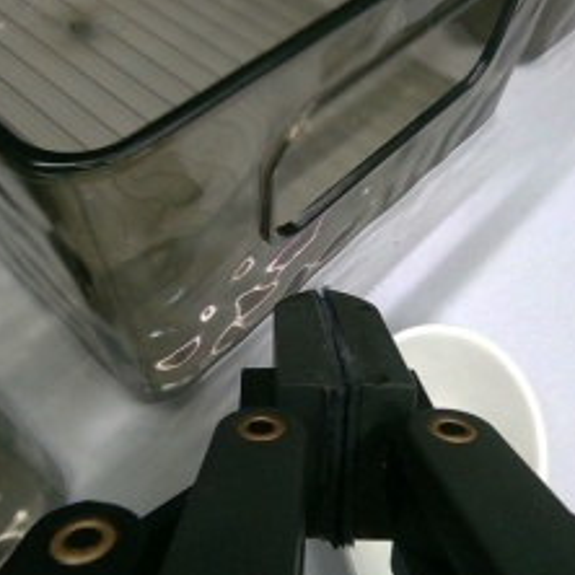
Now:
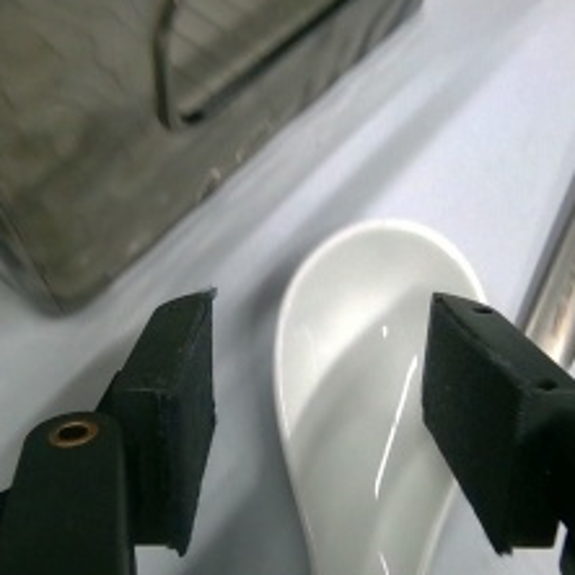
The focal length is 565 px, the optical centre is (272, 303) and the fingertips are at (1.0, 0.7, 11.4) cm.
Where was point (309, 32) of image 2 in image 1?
[398, 148]
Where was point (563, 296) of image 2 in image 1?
out of view
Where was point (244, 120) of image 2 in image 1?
[330, 226]
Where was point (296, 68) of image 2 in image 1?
[381, 177]
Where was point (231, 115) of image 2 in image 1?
[320, 223]
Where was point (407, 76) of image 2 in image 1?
[482, 177]
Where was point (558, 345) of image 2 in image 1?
out of view
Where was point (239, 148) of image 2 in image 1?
[323, 250]
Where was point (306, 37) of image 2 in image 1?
[395, 152]
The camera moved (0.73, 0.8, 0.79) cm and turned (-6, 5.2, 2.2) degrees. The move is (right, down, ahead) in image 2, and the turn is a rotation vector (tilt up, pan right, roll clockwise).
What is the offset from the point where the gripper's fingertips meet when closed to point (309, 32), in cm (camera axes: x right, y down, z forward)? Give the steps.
In image 1: (398, 148)
Lens distortion: small
Corrected for the turn = (398, 148) rotated by (6, -5.2, -2.2) degrees = (341, 81)
Shift in y = 81 - 32 = 49 px
Pixels from centre = 81 - 303 = -222 px
Depth = (focal length × move down - pixels from centre × move ahead) / shift = (565 × 0.8 - (-222) × 0.79) / 49 = (452 - (-175.38)) / 49 = 627.38 / 49 = 12.8 cm
Right of the camera = (x - centre x) × depth / focal length = (309 - 272) × 12.8 / 565 = 0.8 cm
Down from the camera = (y - centre y) × depth / focal length = (32 - 303) × 12.8 / 565 = -6.1 cm
Offset = (right, down, depth) - fingertips = (0.8, -6.1, 12.8) - (1.0, 0.7, 11.4) = (-0.2, -6.8, 1.4) cm
Would the fingertips close on that exact spot? no
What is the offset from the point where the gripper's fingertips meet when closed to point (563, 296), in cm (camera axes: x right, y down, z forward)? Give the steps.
In image 1: out of view, so can't triangulate
Depth ≈ 13.6 cm
Right of the camera = (x - centre x) × depth / focal length = (563 - 272) × 13.6 / 565 = 7.0 cm
Down from the camera = (y - centre y) × depth / focal length = (296 - 303) × 13.6 / 565 = -0.2 cm
Offset = (right, down, depth) - fingertips = (7.0, -0.2, 13.6) - (1.0, 0.7, 11.4) = (6.0, -0.9, 2.2) cm
Would the fingertips close on that exact spot? no
